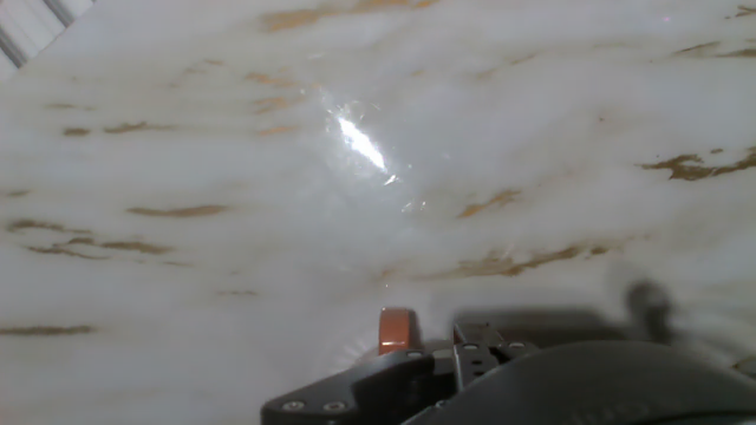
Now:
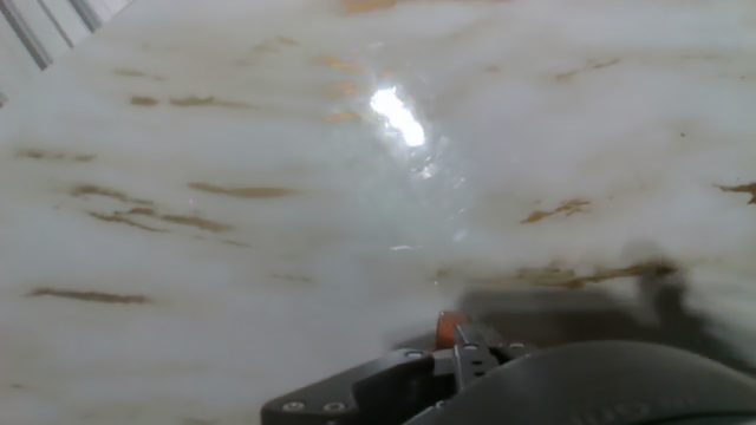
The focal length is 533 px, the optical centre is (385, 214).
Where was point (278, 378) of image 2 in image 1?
[231, 397]
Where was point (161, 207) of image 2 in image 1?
[99, 235]
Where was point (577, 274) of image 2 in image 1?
[514, 261]
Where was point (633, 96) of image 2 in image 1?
[551, 87]
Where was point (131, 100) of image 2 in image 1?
[64, 132]
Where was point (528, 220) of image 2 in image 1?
[464, 214]
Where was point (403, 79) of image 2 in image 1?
[331, 89]
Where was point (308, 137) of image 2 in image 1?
[243, 152]
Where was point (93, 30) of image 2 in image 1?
[20, 65]
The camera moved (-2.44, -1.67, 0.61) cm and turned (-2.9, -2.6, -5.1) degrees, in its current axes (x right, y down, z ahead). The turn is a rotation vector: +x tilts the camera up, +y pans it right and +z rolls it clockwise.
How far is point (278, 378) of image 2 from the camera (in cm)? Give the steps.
Match in image 1: (231, 397)
Lens distortion: small
Corrected for the turn = (231, 397) rotated by (2.9, 2.6, 5.1) degrees = (245, 352)
Shift in x = 245 - 278 = -33 px
Pixels from centre = 245 - 385 = -140 px
Depth = (focal length · move right - pixels from centre · move ahead) / shift = (533 · (-2.44) - (-140) · 0.61) / (-33) = (-1300.52 - (-85.4)) / (-33) = -1215.12 / (-33) = 36.8 cm
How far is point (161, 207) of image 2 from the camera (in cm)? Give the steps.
Match in image 1: (99, 235)
Lens distortion: small
Corrected for the turn = (99, 235) rotated by (2.9, 2.6, 5.1) degrees = (130, 184)
Shift in x = 130 - 161 = -31 px
Pixels from centre = 130 - 385 = -255 px
Depth = (focal length · move right - pixels from centre · move ahead) / shift = (533 · (-2.44) - (-255) · 0.61) / (-31) = (-1300.52 - (-155.55)) / (-31) = -1144.97 / (-31) = 36.9 cm
